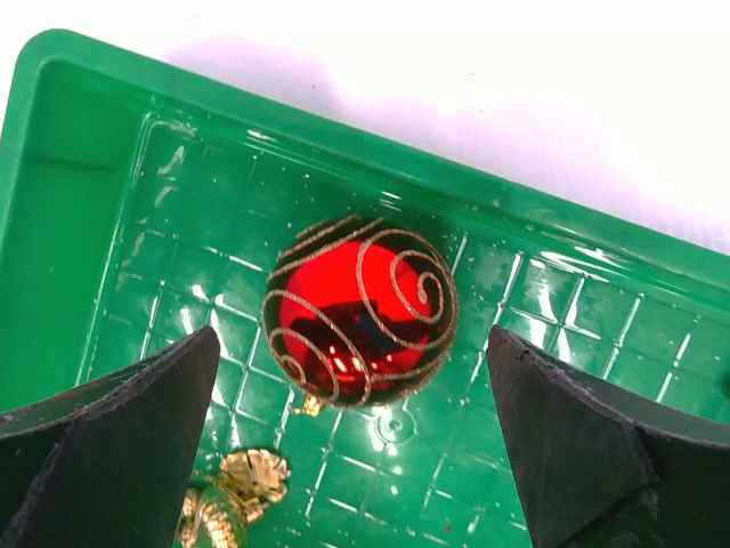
Q: Suppose the image is cut in two down the middle and only the right piece is saved. Is the part of the green tray near (157, 185) in the saved piece?
A: no
Q: If the green tray near (157, 185) were shoved to the right across the picture, would it head toward the middle or the edge?
A: the middle
